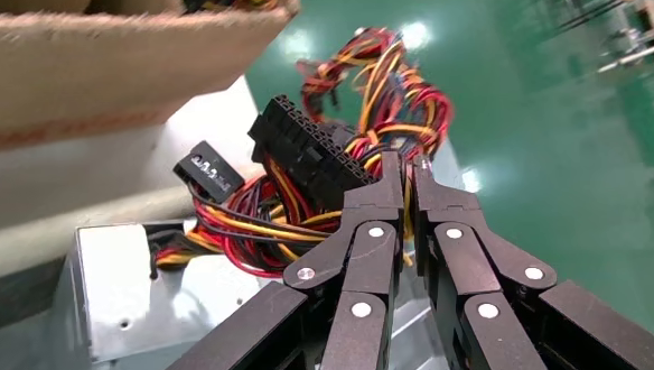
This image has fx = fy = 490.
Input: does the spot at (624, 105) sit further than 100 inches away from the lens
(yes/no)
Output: Yes
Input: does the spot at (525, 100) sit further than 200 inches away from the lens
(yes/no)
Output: No
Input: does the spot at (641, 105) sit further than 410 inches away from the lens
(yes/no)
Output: No
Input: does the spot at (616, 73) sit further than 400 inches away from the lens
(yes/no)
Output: No
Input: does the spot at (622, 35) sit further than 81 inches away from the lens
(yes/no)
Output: Yes
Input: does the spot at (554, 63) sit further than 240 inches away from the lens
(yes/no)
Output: No
